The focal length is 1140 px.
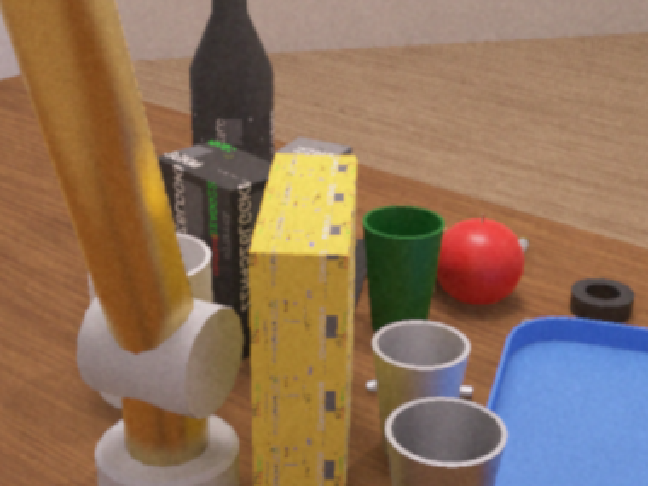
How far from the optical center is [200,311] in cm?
70.6

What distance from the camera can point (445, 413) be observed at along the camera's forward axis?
0.721 m

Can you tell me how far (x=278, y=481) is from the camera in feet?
2.369

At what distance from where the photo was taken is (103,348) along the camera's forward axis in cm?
70.9

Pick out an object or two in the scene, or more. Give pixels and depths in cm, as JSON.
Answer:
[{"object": "box", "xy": [302, 340], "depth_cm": 67.8}]

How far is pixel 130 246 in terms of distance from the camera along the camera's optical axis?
0.644 meters

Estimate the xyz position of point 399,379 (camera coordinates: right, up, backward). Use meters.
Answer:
(0.051, -0.092, -0.761)

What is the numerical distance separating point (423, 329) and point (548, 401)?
13.4 centimetres

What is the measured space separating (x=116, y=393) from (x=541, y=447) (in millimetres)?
308

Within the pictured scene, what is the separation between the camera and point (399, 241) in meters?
0.917

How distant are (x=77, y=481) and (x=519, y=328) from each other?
1.239 feet

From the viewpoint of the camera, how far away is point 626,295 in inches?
39.48

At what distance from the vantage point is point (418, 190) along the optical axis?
1.276 metres

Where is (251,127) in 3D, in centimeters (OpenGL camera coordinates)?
(-6.5, 10.4, -102.9)
